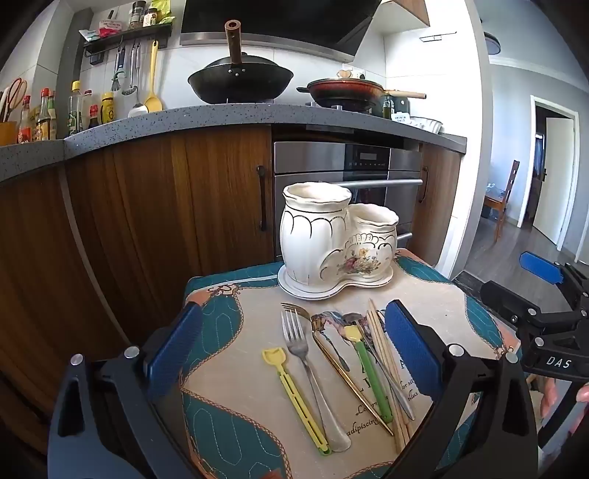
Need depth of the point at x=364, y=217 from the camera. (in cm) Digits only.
33.9
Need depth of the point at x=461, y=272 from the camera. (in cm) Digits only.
120.6
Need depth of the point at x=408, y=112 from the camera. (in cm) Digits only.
103.8
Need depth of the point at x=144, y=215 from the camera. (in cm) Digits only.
39.5
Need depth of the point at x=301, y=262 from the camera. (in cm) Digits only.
27.8
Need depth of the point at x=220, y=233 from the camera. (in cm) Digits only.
49.5
